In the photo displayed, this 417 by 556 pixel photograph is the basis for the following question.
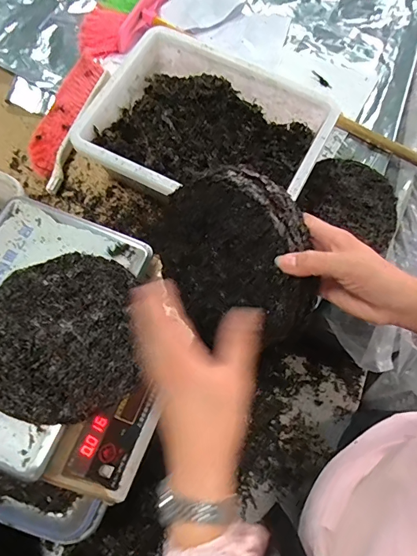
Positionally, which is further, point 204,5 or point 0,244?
point 204,5

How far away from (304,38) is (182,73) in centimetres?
32.1

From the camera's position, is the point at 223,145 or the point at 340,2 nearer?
the point at 223,145

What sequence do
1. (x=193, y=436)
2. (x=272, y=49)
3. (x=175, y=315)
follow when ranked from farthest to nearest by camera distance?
(x=272, y=49) → (x=175, y=315) → (x=193, y=436)

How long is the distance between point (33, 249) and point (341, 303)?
0.413 meters

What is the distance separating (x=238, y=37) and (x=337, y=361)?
71.5 centimetres

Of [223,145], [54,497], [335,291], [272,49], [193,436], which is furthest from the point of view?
[272,49]

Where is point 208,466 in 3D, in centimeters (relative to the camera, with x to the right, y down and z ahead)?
(0.0, 14.5, 30.8)

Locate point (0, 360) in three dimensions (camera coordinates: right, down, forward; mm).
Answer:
(-247, 98, 471)

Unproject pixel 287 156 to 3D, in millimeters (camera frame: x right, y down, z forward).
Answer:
(139, -212, 696)

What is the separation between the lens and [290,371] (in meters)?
0.778

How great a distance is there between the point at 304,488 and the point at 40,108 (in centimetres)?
86.7

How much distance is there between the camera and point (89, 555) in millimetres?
644

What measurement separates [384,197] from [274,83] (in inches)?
10.76

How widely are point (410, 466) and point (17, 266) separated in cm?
50.7

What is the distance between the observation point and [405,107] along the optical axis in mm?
770

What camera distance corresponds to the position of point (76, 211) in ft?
2.335

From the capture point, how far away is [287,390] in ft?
2.510

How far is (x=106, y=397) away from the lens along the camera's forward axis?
46.8cm

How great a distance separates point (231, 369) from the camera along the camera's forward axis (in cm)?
33.6

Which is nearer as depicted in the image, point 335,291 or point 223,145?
point 335,291

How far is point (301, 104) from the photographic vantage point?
0.673 m

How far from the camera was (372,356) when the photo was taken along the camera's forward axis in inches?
25.78
